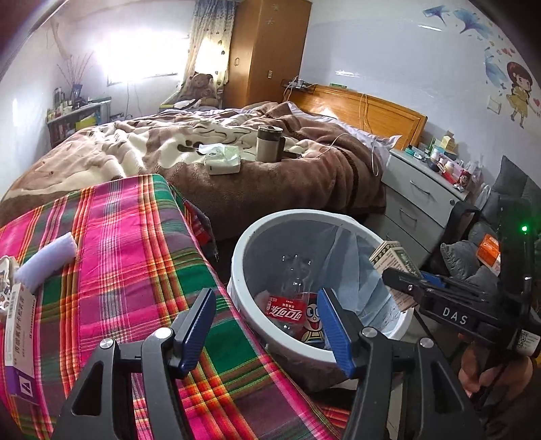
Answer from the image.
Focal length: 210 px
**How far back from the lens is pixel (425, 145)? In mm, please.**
870 mm

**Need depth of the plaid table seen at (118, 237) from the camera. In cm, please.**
21.9 cm

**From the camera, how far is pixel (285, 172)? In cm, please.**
60.9 cm

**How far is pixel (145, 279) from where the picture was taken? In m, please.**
0.186 m

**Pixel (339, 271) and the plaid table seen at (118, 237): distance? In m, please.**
0.348 m

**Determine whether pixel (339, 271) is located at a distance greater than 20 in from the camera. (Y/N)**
N

